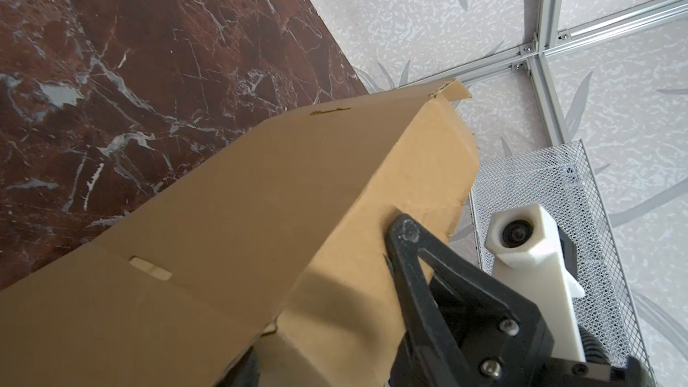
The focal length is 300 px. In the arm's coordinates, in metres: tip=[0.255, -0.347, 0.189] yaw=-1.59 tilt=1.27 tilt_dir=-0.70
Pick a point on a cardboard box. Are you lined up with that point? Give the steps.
Cardboard box: at (143, 332)
Going straight down, the gripper lands at: (334, 362)
Error right in the image ~ -0.029 m
Error up in the image ~ 0.007 m
Image right, in the arm's axes = (cos(yaw), sin(yaw)) = (cos(-1.59), sin(-1.59)) = (-0.019, -1.000)
Image up, in the arm's axes = (-sin(yaw), cos(yaw)) = (1.000, -0.019)
Move = error right * image right + error up * image up = -0.029 * (-0.019, -1.000) + 0.007 * (1.000, -0.019) = (0.008, 0.029) m
Goal = tip + move = (0.255, -0.347) + (0.008, 0.029) = (0.263, -0.318) m
Distance to move = sqrt(0.008**2 + 0.029**2) = 0.030 m
Lined up (within 0.02 m)? 0.030 >= 0.02, so no
